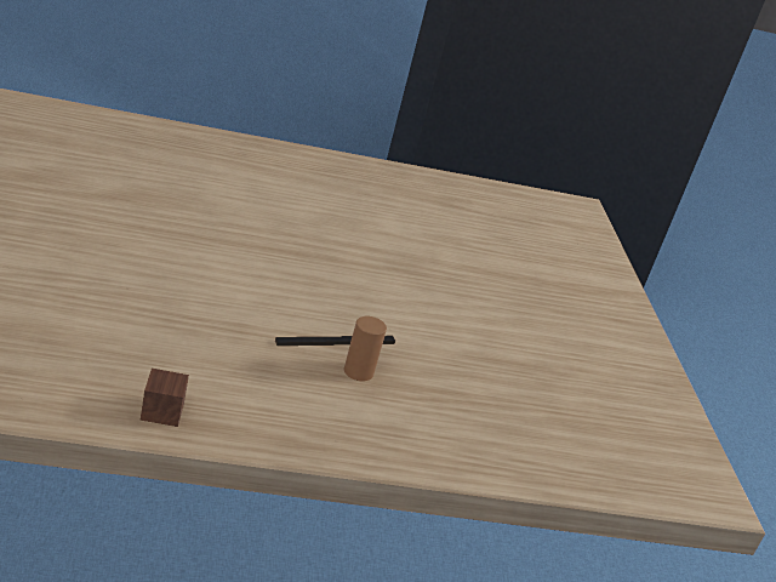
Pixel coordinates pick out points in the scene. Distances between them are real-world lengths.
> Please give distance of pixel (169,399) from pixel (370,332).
about 19.0 centimeters
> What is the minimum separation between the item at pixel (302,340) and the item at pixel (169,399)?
about 12.6 centimeters
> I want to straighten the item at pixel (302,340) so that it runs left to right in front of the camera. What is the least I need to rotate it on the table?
about 20°
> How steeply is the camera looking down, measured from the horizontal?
about 31°
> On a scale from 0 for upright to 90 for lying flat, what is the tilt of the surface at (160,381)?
about 90°
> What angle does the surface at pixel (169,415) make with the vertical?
about 0°
